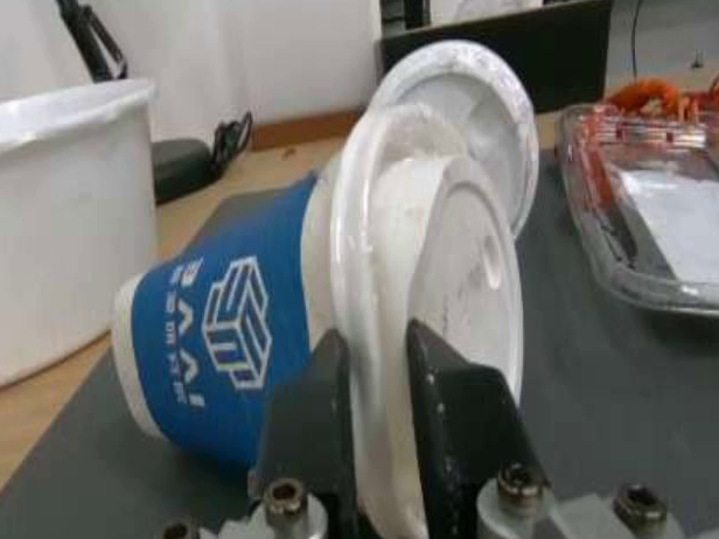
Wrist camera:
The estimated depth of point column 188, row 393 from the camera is 186mm.
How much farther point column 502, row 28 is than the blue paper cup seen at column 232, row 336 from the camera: 422mm.
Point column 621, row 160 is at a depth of 348mm.
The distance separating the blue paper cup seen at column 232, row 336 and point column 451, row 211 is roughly 70mm.
